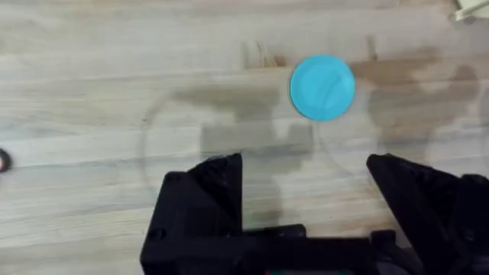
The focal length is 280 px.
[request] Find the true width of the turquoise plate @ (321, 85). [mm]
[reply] 117 millimetres.
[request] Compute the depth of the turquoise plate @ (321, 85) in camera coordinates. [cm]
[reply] 48.8 centimetres.
